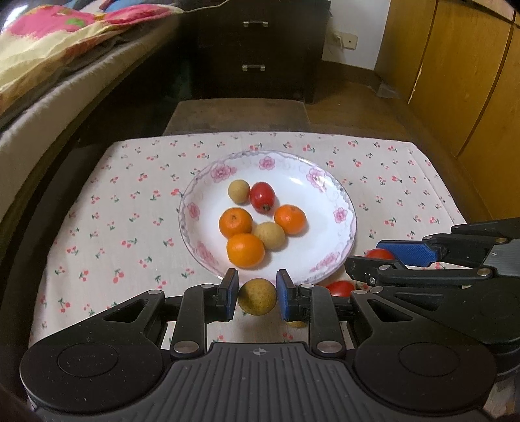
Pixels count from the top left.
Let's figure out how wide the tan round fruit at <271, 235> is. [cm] Just about 3.0 centimeters.
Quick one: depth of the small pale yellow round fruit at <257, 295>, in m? 0.143 meters, roughly.
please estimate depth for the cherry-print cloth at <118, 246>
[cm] About 24.3 centimeters from the camera.
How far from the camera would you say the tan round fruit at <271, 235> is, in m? That's 0.236 meters.
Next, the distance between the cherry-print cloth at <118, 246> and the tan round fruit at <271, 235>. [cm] Close to 17.5 centimeters.
